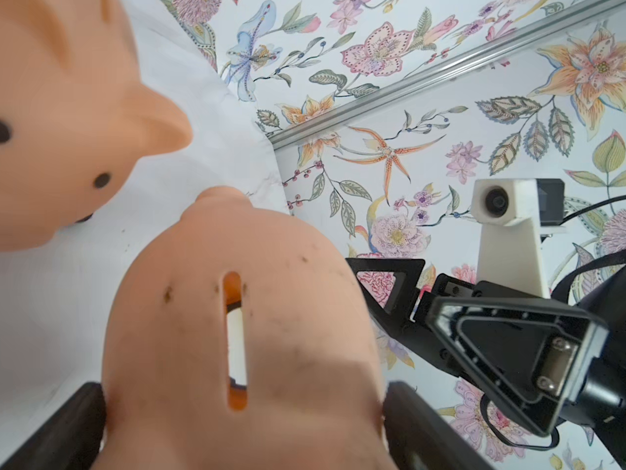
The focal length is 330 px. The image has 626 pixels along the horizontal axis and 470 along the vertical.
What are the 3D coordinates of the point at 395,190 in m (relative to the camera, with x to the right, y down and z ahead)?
(0.190, -0.106, 0.864)

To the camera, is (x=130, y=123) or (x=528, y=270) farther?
(x=528, y=270)

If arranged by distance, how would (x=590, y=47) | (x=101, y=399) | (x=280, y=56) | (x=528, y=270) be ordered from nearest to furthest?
(x=101, y=399) → (x=528, y=270) → (x=280, y=56) → (x=590, y=47)

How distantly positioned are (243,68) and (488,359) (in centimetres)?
64.1

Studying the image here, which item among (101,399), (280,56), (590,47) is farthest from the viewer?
(590,47)

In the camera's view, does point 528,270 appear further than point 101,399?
Yes

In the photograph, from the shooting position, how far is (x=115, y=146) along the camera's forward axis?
0.105m

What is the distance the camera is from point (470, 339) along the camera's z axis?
0.185m

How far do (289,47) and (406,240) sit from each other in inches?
19.10

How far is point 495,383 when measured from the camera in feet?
0.610

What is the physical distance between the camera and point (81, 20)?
0.083 meters

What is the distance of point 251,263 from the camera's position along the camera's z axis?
9.6 cm

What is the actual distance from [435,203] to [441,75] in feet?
0.959

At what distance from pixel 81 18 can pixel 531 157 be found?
36.06 inches

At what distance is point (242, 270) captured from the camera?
9.4 cm

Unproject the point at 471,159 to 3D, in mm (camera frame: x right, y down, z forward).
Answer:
(351, -165, 845)

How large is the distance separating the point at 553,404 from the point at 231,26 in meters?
0.608

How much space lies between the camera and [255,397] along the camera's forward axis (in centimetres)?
8.4

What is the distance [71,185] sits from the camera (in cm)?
9.7

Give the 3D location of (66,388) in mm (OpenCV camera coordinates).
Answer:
(-124, 73, 150)

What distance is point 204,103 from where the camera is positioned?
0.451 m

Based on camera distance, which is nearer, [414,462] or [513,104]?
[414,462]

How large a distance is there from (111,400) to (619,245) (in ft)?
3.081
